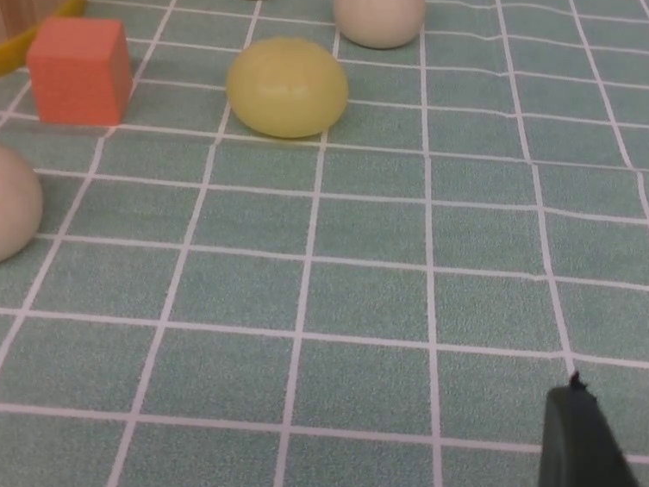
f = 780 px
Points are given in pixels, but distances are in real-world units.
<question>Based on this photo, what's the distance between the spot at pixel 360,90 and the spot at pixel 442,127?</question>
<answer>About 5.1 centimetres.</answer>
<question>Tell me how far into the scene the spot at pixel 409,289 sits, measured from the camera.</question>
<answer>30.4 centimetres from the camera.</answer>
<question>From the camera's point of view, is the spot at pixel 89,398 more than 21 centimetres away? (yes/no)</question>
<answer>Yes.</answer>
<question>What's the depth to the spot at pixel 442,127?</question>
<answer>Maybe 38.5 centimetres.</answer>
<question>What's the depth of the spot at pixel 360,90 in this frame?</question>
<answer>That's 40.8 centimetres.</answer>
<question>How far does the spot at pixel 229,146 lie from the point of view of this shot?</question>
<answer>Somewhere near 36.7 centimetres.</answer>
